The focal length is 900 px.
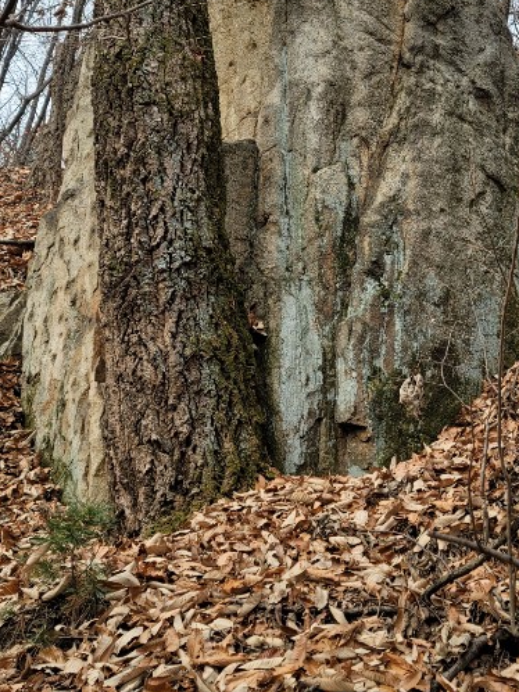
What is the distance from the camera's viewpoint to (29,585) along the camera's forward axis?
14.0ft

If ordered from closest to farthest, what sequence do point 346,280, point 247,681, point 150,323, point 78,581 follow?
1. point 247,681
2. point 78,581
3. point 150,323
4. point 346,280

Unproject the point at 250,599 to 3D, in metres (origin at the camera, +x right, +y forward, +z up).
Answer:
(-0.03, 3.91, -1.05)

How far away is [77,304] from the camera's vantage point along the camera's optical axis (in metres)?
6.40

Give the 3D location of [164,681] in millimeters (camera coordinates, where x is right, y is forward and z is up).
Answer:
(-342, 3536, -1233)

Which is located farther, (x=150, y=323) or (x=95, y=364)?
(x=95, y=364)

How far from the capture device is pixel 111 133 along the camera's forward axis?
507cm

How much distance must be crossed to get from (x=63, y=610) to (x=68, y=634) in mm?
139

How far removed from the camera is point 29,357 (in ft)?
22.4

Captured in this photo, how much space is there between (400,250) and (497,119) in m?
1.54

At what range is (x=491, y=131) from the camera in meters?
6.37

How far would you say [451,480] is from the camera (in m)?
4.64

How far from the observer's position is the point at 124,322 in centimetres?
492

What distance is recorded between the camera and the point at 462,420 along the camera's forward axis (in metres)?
5.47

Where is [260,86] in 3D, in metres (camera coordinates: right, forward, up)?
(0.00, 6.28, 1.85)

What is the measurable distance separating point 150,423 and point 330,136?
245 centimetres

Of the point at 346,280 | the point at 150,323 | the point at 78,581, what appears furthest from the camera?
the point at 346,280

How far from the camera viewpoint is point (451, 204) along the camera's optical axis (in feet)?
19.5

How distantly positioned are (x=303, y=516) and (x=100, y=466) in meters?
1.66

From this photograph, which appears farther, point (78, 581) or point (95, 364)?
point (95, 364)

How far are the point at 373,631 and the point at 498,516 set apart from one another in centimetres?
87

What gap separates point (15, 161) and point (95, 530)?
1295 cm

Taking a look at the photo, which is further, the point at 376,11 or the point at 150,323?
the point at 376,11
